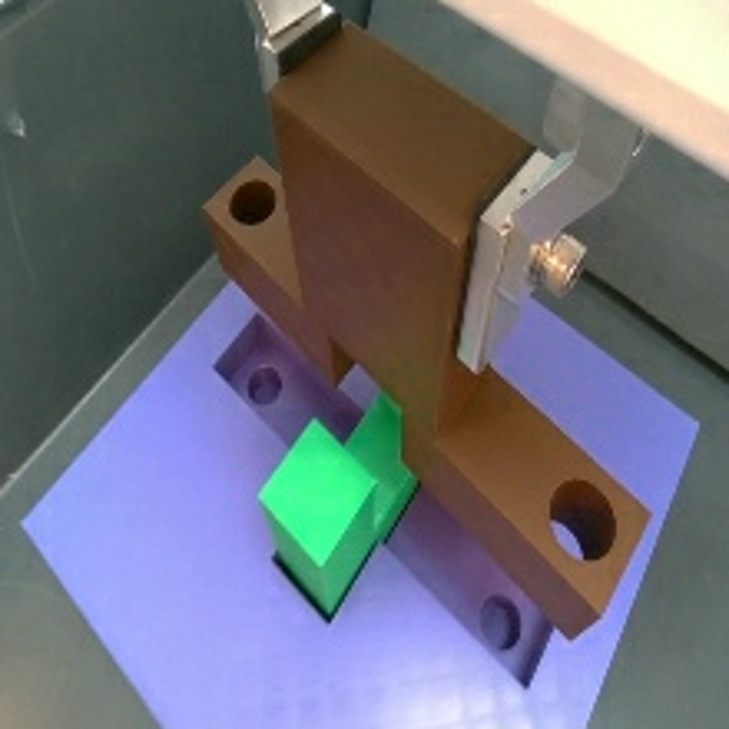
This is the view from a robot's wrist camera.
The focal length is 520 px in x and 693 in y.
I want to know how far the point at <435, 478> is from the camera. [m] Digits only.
0.180
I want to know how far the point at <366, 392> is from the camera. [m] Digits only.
0.260
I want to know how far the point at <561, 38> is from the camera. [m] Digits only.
0.069
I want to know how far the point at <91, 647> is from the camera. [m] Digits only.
0.259
